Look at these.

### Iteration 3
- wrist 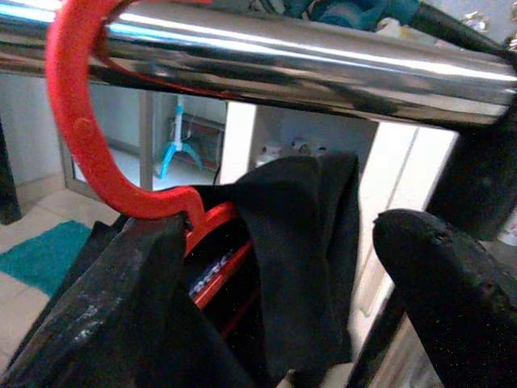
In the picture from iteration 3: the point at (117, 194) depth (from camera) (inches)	3
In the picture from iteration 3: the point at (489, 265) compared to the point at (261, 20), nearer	point at (489, 265)

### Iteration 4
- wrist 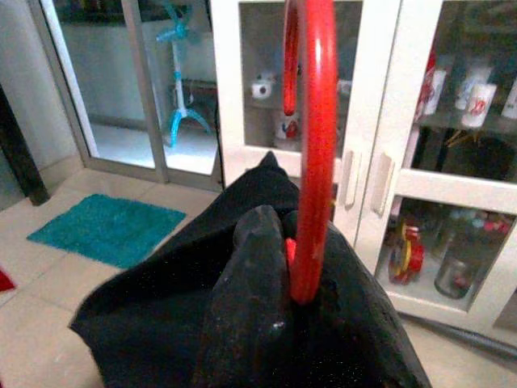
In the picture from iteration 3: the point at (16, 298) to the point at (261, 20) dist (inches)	48
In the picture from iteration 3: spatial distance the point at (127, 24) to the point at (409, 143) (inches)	22
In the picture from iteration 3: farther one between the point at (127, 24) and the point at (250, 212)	point at (250, 212)
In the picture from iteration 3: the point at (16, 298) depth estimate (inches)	39
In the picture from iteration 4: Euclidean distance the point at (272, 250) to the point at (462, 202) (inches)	28
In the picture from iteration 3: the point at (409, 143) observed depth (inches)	21
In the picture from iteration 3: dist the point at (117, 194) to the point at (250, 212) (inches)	3
